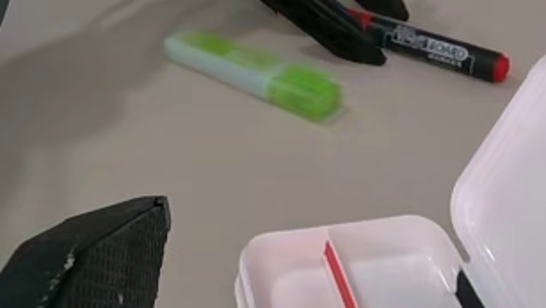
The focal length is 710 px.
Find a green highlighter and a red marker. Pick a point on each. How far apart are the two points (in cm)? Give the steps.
Green highlighter: at (297, 89), depth ~ 37.6 cm
Red marker: at (459, 56), depth ~ 41.1 cm
Offset in the image plane ~ 9.4 cm
Depth offset = 41.1 - 37.6 = 3.5 cm
Total distance = sqrt(offset in the image plane**2 + depth offset**2) = sqrt(9.4**2 + 3.5**2) = 10.0 cm
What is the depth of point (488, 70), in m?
0.407
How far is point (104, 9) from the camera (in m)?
0.449
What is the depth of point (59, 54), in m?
0.398
